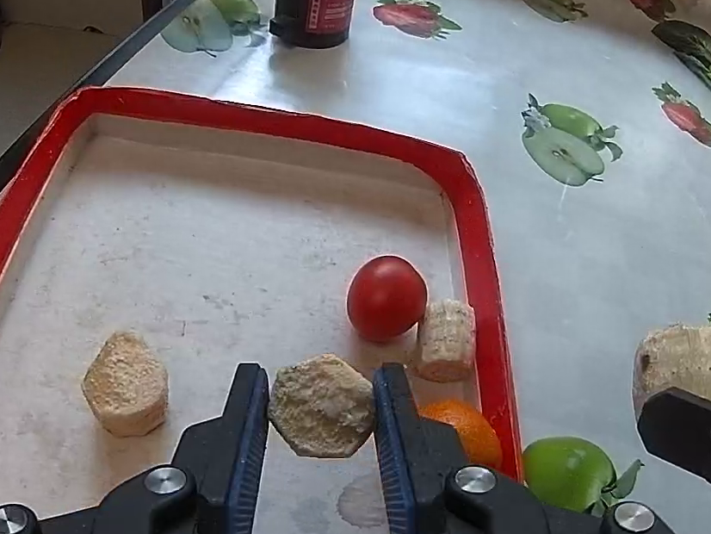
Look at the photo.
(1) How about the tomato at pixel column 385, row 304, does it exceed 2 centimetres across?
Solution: Yes.
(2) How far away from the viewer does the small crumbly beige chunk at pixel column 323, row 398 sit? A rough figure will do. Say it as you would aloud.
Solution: Twelve centimetres.
